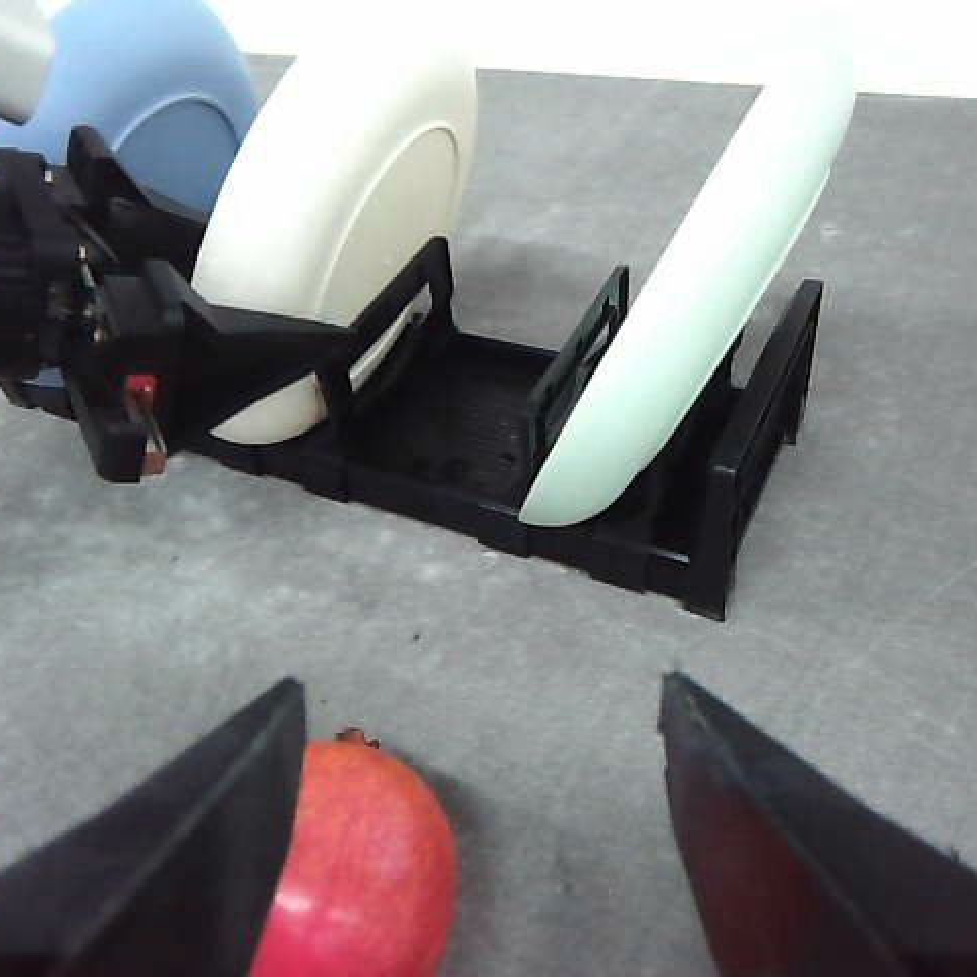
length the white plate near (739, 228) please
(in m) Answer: 0.162 metres.
